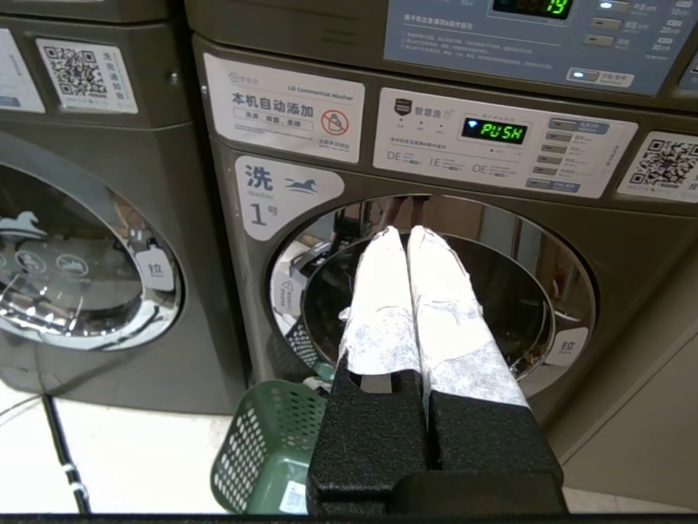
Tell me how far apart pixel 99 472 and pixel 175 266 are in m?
0.658

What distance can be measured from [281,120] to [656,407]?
85.6 cm

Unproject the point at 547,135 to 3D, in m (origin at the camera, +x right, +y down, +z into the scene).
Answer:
(0.218, -0.140, 0.512)

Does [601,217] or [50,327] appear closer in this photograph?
[601,217]

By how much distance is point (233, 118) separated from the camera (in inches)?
22.84

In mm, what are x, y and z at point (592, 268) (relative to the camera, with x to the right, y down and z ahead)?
(348, 10, 661)

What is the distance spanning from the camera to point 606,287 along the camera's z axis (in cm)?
68.5

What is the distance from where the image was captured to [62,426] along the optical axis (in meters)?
1.212

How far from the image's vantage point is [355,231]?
0.668 metres

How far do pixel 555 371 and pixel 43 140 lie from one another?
875 millimetres

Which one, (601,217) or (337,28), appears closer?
(337,28)

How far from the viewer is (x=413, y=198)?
0.607 meters

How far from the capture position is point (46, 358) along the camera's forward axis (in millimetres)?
1113

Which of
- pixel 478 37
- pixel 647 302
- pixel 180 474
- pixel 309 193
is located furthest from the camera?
pixel 180 474

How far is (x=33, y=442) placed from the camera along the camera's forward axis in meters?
1.181

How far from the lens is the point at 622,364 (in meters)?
0.860

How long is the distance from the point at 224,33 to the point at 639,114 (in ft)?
1.463

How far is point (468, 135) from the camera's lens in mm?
527

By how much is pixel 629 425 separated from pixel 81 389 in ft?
4.176

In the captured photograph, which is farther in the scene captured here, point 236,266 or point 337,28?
point 236,266

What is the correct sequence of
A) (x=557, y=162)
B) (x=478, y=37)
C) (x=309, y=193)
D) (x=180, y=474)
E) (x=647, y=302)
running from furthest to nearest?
(x=180, y=474) > (x=647, y=302) > (x=309, y=193) > (x=557, y=162) > (x=478, y=37)

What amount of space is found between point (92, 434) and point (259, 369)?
51.7cm

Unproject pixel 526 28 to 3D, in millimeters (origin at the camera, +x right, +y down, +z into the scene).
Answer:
(167, -220, 437)
